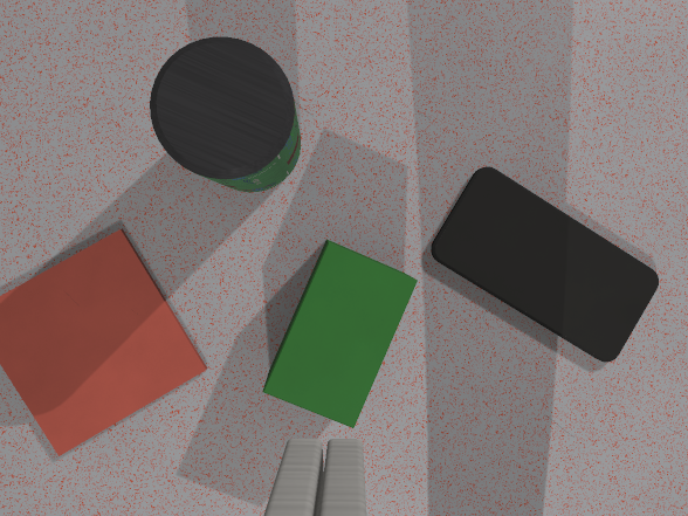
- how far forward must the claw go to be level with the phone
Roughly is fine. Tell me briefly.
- Approximately 29 cm.
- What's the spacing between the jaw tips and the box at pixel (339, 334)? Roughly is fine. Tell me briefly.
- roughly 24 cm
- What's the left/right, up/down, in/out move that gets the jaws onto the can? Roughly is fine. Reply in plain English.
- Approximately 6 cm to the left, 3 cm up and 19 cm forward.
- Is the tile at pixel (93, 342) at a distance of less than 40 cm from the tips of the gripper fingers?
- Yes.
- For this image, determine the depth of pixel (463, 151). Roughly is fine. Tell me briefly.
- I'd estimate 40 cm.
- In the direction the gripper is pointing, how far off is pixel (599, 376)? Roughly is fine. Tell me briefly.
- Close to 27 cm.
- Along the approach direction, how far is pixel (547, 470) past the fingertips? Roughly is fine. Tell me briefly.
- It's 24 cm.
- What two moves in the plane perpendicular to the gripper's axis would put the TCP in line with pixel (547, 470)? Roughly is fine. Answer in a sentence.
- The move is 13 cm to the right and 24 cm down.
